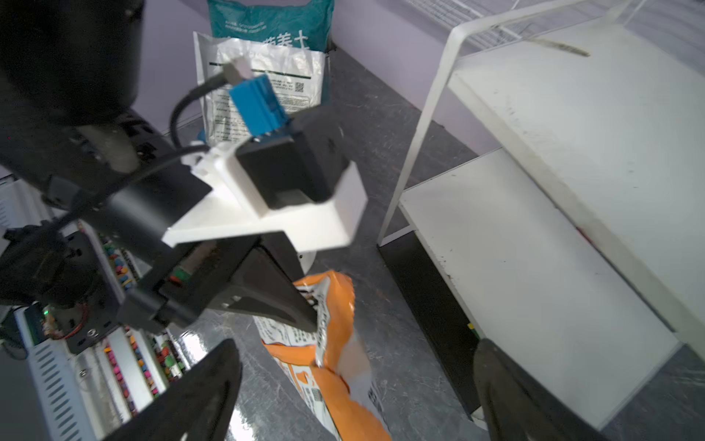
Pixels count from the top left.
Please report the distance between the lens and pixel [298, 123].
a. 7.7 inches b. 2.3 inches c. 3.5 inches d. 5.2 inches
c. 3.5 inches
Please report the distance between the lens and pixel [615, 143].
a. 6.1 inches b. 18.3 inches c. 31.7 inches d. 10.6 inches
a. 6.1 inches
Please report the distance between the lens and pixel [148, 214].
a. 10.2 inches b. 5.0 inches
b. 5.0 inches
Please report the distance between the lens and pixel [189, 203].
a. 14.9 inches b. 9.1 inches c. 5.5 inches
c. 5.5 inches
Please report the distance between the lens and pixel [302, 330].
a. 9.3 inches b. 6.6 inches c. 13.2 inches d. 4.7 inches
b. 6.6 inches
